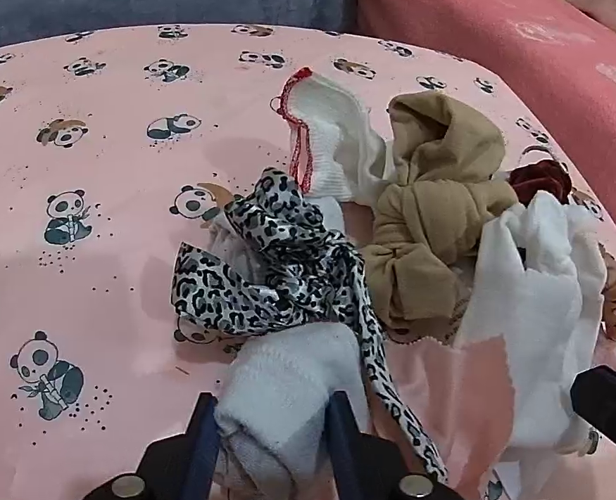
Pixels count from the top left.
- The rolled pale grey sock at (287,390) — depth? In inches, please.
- Approx. 4.2 in
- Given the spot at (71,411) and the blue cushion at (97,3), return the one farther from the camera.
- The blue cushion at (97,3)
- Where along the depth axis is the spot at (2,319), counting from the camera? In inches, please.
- Approx. 5.9 in
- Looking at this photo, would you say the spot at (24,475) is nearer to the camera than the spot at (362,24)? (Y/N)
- Y
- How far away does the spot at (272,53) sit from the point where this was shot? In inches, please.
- Approx. 12.7 in
